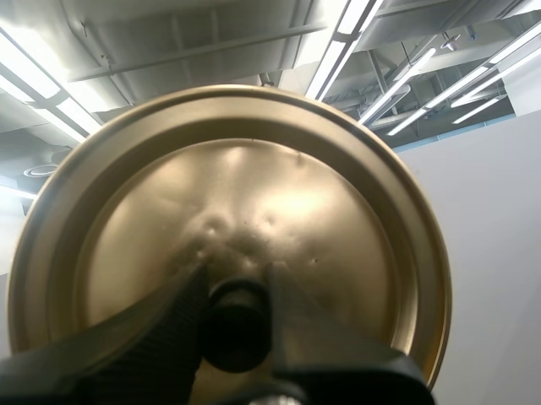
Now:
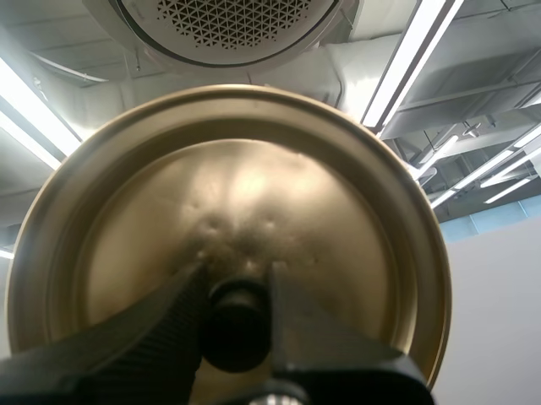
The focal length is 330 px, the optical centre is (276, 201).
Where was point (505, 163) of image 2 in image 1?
[478, 81]
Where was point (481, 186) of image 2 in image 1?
[451, 105]
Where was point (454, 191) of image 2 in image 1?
[425, 110]
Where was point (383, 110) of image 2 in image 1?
[360, 15]
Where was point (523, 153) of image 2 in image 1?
[496, 71]
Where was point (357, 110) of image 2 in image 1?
[332, 14]
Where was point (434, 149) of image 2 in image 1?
[410, 64]
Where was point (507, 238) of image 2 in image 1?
[478, 141]
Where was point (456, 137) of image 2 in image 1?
[433, 51]
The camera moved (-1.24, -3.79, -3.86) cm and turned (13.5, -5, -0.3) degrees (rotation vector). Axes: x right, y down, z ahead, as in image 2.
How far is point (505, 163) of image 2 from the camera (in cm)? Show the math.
Match in image 1: (478, 81)
Lens distortion: small
Without the rotation = (478, 81) rotated by (-13.5, 5, 0.3) degrees = (507, 160)
Shift in y = 160 - 163 = -3 px, too small to triangulate
Depth by eye ≈ 470.1 cm
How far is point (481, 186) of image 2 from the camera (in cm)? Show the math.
Match in image 1: (451, 105)
Lens distortion: small
Without the rotation = (451, 105) rotated by (-13.5, 5, 0.3) degrees = (482, 184)
Shift in y = 184 - 186 = -2 px, too small to triangulate
Depth by eye ≈ 489.1 cm
